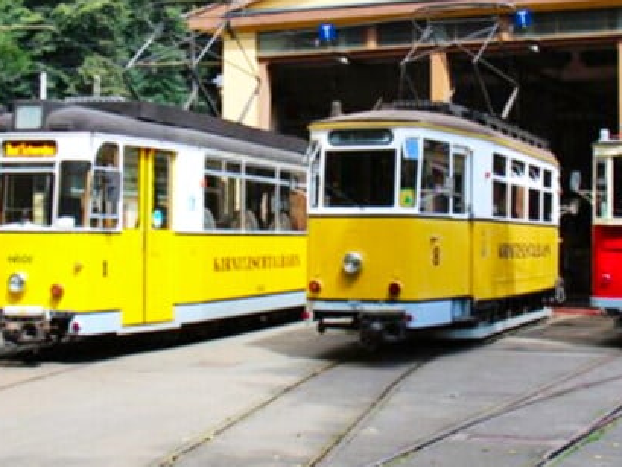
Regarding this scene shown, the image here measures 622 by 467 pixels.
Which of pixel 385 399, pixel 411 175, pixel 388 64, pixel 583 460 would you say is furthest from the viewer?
pixel 388 64

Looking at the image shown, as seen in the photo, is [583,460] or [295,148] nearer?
[583,460]

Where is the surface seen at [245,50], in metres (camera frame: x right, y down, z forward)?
(-1.45, -4.05, 26.48)

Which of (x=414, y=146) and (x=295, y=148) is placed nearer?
(x=414, y=146)

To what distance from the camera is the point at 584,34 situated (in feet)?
76.2

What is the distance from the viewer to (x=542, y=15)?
2362cm

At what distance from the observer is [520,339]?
17433 mm

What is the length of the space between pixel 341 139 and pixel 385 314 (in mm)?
2217

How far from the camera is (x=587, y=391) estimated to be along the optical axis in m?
12.2

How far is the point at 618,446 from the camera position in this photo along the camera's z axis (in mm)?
9236

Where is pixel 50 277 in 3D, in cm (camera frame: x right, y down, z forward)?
(-307, 52, 1421)

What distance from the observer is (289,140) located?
19.6 meters

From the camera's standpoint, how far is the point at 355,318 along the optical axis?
14477 mm

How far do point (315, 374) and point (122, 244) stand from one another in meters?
3.02

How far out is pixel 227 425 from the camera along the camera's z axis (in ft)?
33.4

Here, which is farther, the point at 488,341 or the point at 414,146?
the point at 488,341

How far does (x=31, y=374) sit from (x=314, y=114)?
2240 cm

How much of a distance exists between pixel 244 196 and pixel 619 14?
943 cm

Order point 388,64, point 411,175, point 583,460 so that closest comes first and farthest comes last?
1. point 583,460
2. point 411,175
3. point 388,64

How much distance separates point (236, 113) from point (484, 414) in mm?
16968

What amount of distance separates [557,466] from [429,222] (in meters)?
6.14

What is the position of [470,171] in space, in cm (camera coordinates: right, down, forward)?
(207, -81, 1550)

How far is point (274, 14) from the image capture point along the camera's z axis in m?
25.8
